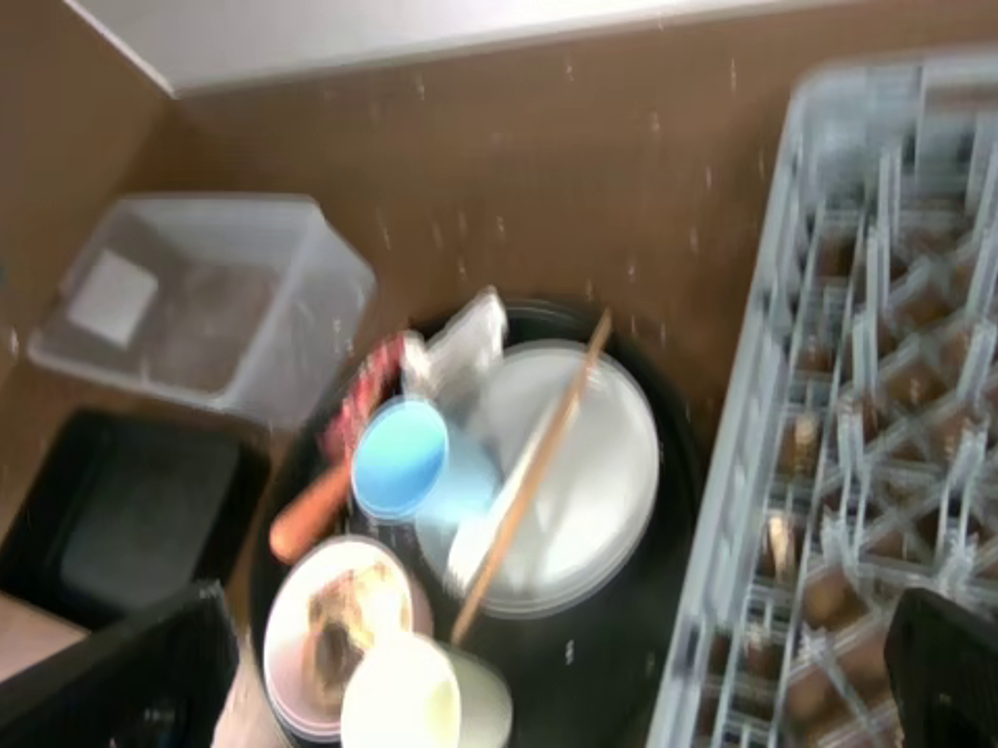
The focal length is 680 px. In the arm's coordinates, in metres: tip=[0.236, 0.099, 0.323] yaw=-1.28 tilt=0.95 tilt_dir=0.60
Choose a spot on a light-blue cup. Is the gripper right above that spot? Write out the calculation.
Light-blue cup: at (458, 476)
Spot straight below the gripper: (784, 683)
Offset right in the image ≈ -0.175 m
Offset up in the image ≈ 0.118 m
Image right, in the arm's axes = (cos(yaw), sin(yaw)) = (cos(-1.28), sin(-1.28)) = (0.287, -0.958)
Image up, in the arm's axes = (-sin(yaw), cos(yaw)) = (0.958, 0.287)
Move = offset right × image right + offset up × image up = -0.175 × (0.287, -0.958) + 0.118 × (0.958, 0.287) = (0.063, 0.202) m
Target = tip + move = (0.236, 0.099) + (0.063, 0.202) = (0.299, 0.301) m
Length of the move = √(0.063² + 0.202²) = 0.212 m
Lined up (within 0.02 m)? 0.212 ≥ 0.02, so no
